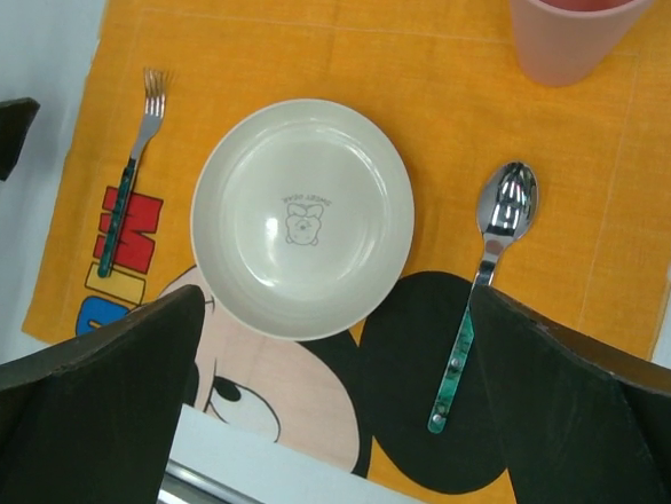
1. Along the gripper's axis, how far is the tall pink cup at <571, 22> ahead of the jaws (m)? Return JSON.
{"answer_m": 0.151}
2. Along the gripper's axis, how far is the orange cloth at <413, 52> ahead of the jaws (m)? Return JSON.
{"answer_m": 0.276}
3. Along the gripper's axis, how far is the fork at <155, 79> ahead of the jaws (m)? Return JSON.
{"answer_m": 0.331}
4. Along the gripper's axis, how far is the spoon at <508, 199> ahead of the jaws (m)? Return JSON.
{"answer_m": 0.143}
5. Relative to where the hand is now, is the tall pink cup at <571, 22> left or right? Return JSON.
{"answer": "right"}
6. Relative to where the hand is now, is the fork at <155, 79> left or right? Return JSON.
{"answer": "left"}
